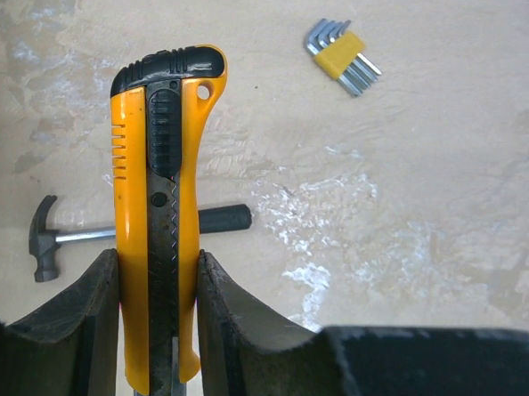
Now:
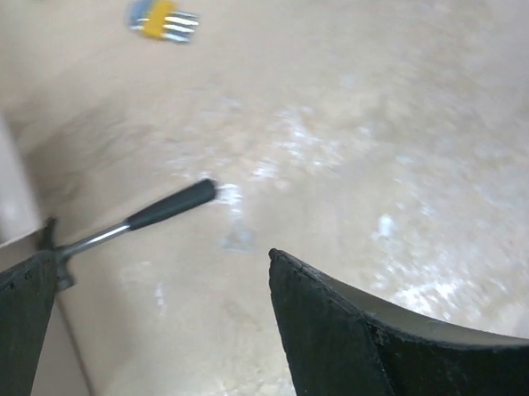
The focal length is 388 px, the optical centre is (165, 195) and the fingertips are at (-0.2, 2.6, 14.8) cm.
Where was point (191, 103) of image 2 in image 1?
[326, 163]
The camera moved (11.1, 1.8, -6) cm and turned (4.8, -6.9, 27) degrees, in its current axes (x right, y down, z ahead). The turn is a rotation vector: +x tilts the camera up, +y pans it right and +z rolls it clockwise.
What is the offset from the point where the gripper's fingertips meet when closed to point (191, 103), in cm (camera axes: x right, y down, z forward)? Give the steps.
In image 1: (326, 163)
Lens distortion: small
With the camera's turn undone = (326, 163) rotated by (-4.8, 6.9, -27) degrees = (353, 110)
Disparity in x = 353 - 191 = 162 px
Pixels from centre = 353 - 165 = 188 px
Depth = (focal length * move right - pixels from centre * move ahead) / disparity = (388 * 11.1 - 188 * (-6)) / 162 = (4306.8 - (-1128)) / 162 = 5434.8 / 162 = 33.5 cm
Right of the camera = (x - centre x) * depth / focal length = (191 - 165) * 33.5 / 388 = 2.2 cm
Down from the camera = (y - centre y) * depth / focal length = (103 - 195) * 33.5 / 388 = -7.9 cm
Offset = (right, down, depth) - fingertips = (2.2, -7.9, 33.5) - (-0.2, 2.6, 14.8) = (2.4, -10.5, 18.7) cm
Is that point where the fingertips would close? no
